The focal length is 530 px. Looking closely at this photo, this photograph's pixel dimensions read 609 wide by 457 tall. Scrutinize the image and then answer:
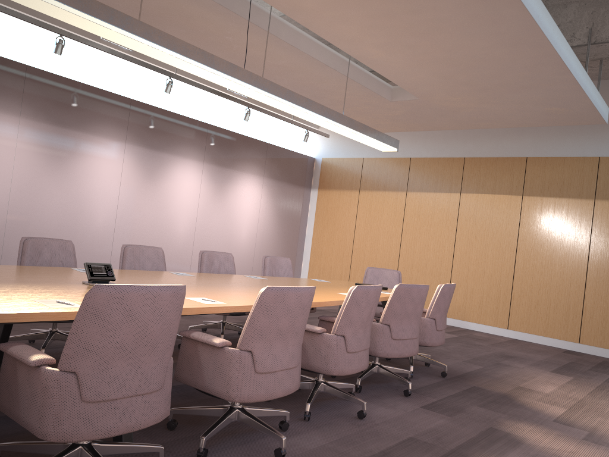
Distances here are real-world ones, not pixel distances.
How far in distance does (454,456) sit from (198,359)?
169 centimetres

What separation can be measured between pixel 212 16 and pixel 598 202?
6552mm

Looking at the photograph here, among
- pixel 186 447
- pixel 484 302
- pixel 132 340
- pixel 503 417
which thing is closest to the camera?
pixel 132 340

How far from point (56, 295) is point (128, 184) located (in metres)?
5.57

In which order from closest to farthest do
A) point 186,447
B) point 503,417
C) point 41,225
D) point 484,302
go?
point 186,447 < point 503,417 < point 41,225 < point 484,302

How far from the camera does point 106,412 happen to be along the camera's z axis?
6.96ft

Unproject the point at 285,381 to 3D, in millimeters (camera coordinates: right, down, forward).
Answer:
(-105, 857, 2963)

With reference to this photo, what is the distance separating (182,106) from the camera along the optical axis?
364 inches

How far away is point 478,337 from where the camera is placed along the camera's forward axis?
8.37m

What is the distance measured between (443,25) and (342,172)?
691 centimetres

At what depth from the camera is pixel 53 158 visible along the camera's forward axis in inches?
285

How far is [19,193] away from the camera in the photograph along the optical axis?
693 centimetres

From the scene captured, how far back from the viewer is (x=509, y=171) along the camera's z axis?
904 centimetres

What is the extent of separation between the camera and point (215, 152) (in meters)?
9.48

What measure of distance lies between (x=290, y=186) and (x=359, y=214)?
1.58m

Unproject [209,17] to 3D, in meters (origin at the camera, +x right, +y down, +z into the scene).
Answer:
(-0.86, -1.90, 4.75)

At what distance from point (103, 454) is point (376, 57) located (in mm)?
4262

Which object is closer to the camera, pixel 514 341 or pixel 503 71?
pixel 503 71

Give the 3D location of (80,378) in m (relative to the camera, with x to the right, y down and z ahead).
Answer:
(-0.87, 0.58, 2.06)

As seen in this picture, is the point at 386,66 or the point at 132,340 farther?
the point at 386,66

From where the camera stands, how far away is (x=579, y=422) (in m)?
4.30

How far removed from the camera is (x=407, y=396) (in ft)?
14.6

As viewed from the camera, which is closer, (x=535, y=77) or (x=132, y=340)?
(x=132, y=340)
